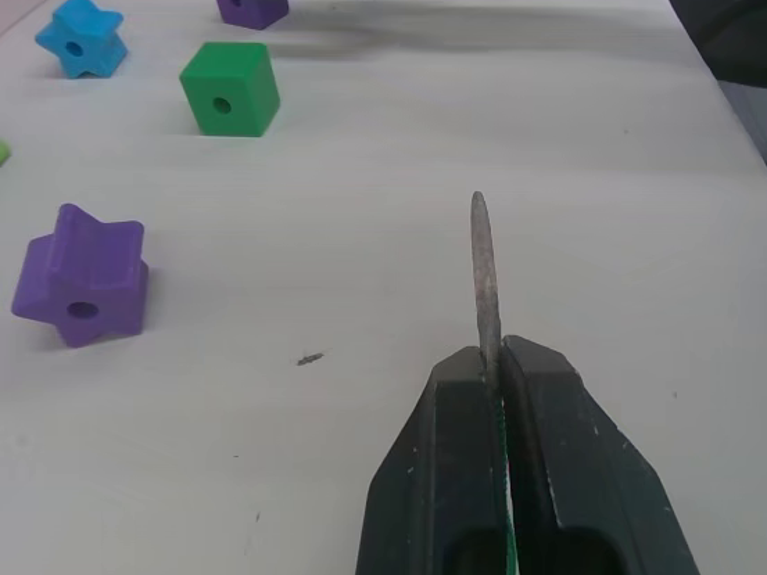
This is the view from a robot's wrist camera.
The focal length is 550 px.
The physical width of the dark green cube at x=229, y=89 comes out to 3.8cm.
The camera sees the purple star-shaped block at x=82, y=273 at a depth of 15.3cm.
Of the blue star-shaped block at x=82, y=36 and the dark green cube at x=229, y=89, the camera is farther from the blue star-shaped block.
